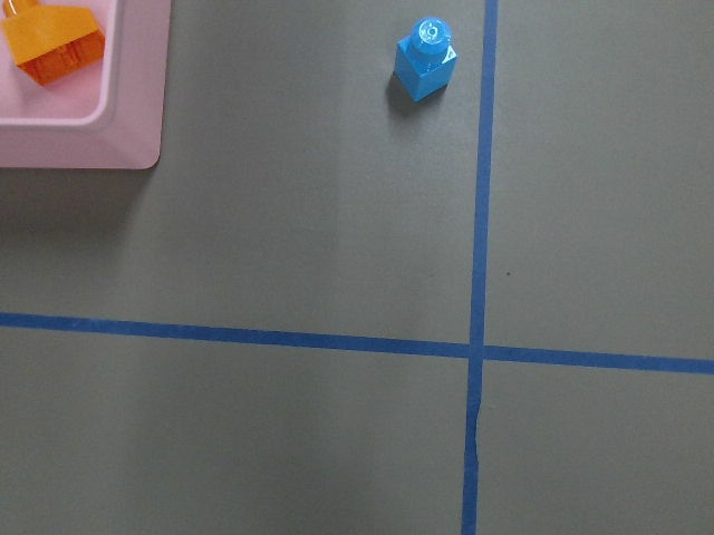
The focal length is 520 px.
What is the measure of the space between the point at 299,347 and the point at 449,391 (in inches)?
4.27

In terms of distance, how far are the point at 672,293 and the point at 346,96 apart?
27.7cm

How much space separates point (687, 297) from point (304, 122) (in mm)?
306

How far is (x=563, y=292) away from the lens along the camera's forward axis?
14.50 inches

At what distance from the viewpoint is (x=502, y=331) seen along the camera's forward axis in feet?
1.194

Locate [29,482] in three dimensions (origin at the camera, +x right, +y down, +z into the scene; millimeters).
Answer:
(-223, 147, 348)

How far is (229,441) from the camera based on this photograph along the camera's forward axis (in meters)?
0.352

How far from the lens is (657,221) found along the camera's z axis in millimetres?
376

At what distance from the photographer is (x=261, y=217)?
0.376 metres

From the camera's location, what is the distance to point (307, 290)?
1.207 ft

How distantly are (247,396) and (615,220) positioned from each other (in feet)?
0.959

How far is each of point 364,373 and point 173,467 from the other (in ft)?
0.471

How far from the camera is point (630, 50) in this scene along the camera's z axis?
0.396m

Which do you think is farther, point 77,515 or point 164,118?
point 164,118

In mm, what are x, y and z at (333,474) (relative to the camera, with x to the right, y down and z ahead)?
(-17, 141, 350)

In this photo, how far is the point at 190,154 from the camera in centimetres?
38.3

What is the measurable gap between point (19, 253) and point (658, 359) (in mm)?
462

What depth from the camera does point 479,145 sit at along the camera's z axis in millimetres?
384

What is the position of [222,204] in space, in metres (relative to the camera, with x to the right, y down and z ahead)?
(-0.099, -0.045, 0.377)

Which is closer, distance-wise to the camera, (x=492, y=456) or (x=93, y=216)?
(x=492, y=456)

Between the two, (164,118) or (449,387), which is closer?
(449,387)
